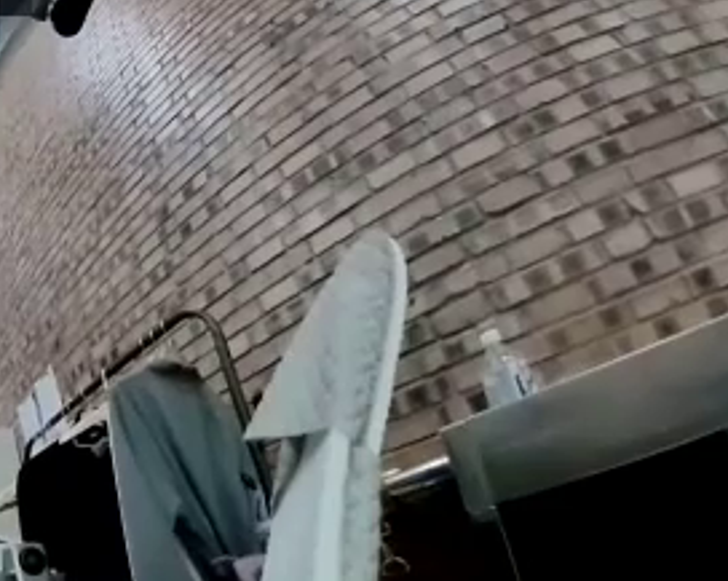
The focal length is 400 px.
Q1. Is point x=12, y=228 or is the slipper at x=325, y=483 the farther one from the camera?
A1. point x=12, y=228

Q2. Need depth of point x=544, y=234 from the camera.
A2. roughly 31.9 inches

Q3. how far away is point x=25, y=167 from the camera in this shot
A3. roughly 74.4 inches

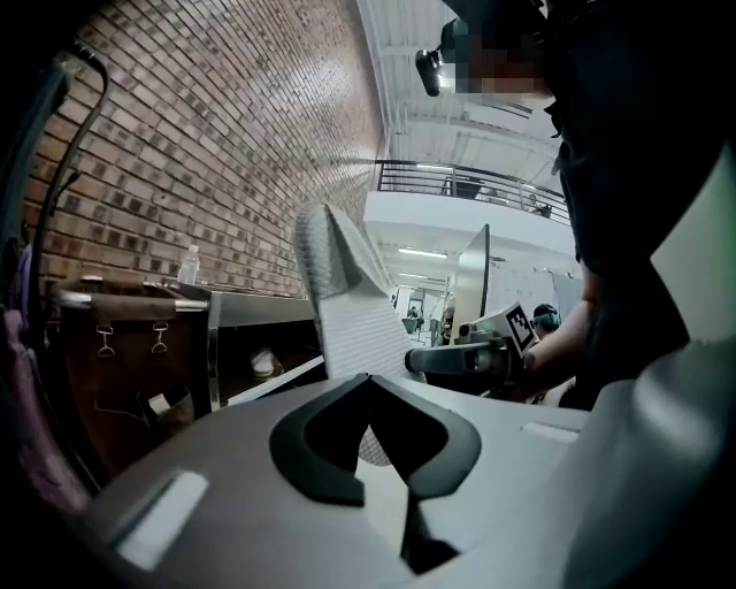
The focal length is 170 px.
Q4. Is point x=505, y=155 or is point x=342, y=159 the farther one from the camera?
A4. point x=505, y=155

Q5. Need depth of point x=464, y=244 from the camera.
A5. roughly 121.9 inches

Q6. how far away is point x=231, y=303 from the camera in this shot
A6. roughly 13.3 inches

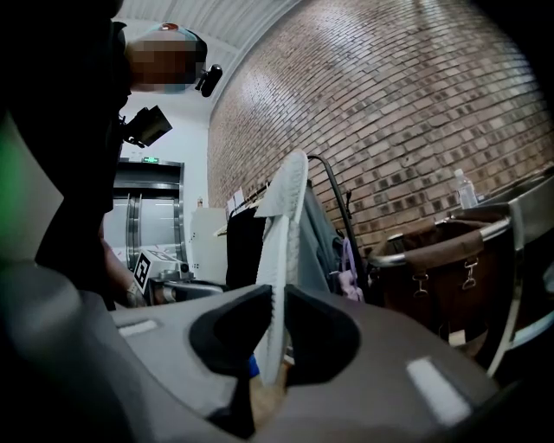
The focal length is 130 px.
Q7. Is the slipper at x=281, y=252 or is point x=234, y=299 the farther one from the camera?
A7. the slipper at x=281, y=252

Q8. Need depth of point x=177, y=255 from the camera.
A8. roughly 82.4 inches

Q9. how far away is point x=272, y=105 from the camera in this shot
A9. roughly 42.8 inches

